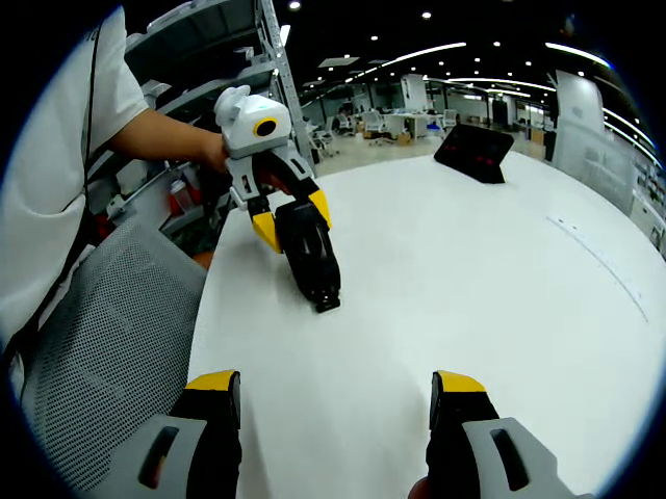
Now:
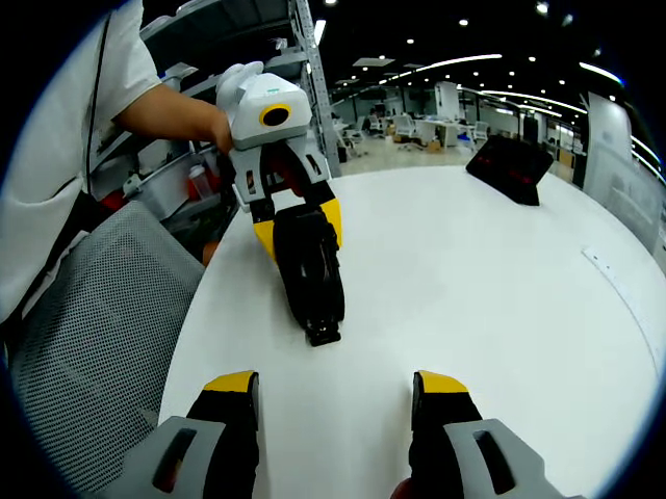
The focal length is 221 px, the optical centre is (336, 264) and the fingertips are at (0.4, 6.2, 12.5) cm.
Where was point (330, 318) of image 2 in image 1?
[331, 289]
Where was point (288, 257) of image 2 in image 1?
[291, 238]
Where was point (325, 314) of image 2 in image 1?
[326, 285]
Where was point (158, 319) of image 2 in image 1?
[168, 324]
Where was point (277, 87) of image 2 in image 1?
[265, 104]
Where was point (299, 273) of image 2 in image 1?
[303, 250]
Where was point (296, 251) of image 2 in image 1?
[297, 232]
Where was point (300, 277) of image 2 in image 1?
[303, 253]
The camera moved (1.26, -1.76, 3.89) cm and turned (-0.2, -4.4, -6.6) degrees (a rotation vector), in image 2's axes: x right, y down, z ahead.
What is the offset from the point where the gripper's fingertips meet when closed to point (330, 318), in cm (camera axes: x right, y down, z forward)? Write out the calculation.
Same point in image 1: (331, 289)
Lens distortion: small
With the camera's turn undone = (331, 289) rotated by (0.2, 4.4, 6.6) degrees = (345, 288)
Shift in y = 288 - 318 = -30 px
Pixels from centre = 288 - 264 = 24 px
Depth = (focal length · move down - pixels from centre · move ahead) / shift = (221 · (-1.76) - 24 · 3.89) / (-30) = (-388.96 - 93.36) / (-30) = -482.32 / (-30) = 16.1 cm
Right of the camera ≈ -0.4 cm
Down from the camera ≈ 4.1 cm
From the fingertips = (right, down, depth) - fingertips = (-0.4, 4.1, 16.1) - (0.4, 6.2, 12.5) = (-0.8, -2.1, 3.6) cm
Would closing now pinch that exact spot? no
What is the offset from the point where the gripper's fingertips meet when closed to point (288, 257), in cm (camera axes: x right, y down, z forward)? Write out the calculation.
Same point in image 1: (291, 238)
Lens distortion: small
With the camera's turn undone = (291, 238) rotated by (0.2, 4.4, 6.6) degrees = (312, 234)
Shift in x = 312 - 288 = 24 px
Pixels from centre = 312 - 336 = -24 px
Depth = (focal length · move right - pixels from centre · move ahead) / shift = (221 · 1.26 - (-24) · 3.89) / 24 = (278.46 - (-93.36)) / 24 = 371.82 / 24 = 15.5 cm
Right of the camera = (x - centre x) · depth / focal length = (288 - 336) · 15.5 / 221 = -3.4 cm
Down from the camera = (y - centre y) · depth / focal length = (257 - 264) · 15.5 / 221 = -0.5 cm
From the fingertips = (right, down, depth) - fingertips = (-3.4, -0.5, 15.5) - (0.4, 6.2, 12.5) = (-3.8, -6.7, 3.0) cm
Would closing now pinch that exact spot? no
